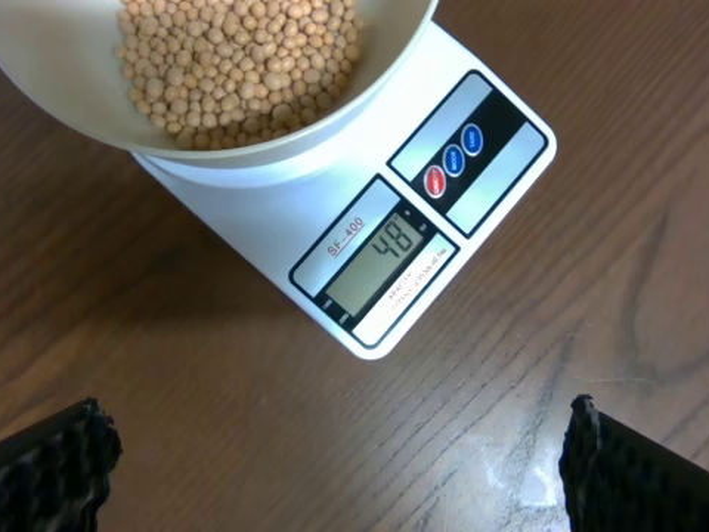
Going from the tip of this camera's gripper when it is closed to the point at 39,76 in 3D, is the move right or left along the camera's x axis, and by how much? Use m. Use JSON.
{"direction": "left", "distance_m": 0.108}

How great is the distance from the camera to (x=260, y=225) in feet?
0.767

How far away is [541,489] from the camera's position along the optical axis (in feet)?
0.803

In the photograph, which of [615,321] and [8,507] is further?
[615,321]

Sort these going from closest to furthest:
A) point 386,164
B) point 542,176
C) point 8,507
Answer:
point 8,507
point 386,164
point 542,176

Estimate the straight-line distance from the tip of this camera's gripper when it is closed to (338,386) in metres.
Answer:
0.155

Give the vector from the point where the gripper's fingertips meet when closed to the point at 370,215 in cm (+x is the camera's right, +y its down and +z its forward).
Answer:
(1.0, -5.9, 14.3)

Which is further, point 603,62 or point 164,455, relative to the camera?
point 603,62

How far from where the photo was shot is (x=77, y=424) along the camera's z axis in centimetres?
8.6

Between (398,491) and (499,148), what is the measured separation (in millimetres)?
182

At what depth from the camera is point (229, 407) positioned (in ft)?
0.801

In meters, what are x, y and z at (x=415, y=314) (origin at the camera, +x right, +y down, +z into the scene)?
(0.030, 0.024, 0.239)

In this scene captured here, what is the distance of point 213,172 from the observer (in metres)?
0.215

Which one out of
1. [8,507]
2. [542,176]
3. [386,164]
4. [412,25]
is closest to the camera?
[8,507]

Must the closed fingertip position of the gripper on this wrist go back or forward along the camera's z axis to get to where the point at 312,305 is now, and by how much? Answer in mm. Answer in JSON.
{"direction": "forward", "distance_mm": 136}

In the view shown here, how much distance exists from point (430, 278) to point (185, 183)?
130mm

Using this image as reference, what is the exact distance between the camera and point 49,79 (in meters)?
0.169

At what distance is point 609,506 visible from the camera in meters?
0.085

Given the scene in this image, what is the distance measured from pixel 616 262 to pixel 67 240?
293 mm

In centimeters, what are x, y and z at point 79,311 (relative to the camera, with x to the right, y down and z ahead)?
(-14.4, 2.4, 24.7)

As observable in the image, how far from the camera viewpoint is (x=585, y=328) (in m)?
0.254

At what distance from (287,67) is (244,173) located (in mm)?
52

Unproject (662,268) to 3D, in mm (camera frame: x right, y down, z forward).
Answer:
(165, 1, 258)

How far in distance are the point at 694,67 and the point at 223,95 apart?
0.851 ft

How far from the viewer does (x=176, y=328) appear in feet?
0.812

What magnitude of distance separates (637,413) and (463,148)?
164 mm

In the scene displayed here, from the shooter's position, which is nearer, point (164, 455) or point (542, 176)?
point (164, 455)
